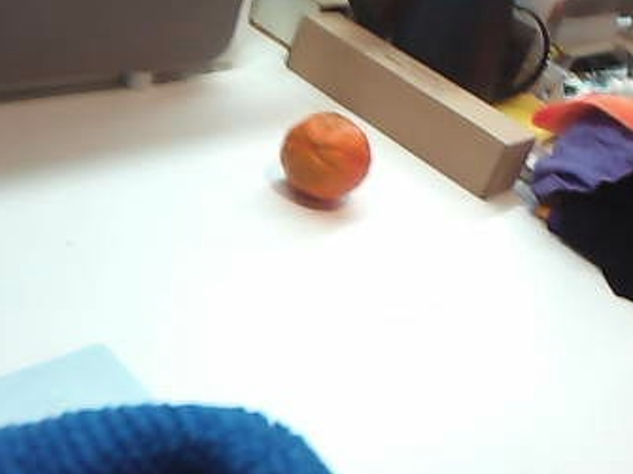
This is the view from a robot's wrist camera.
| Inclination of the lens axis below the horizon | 31 degrees |
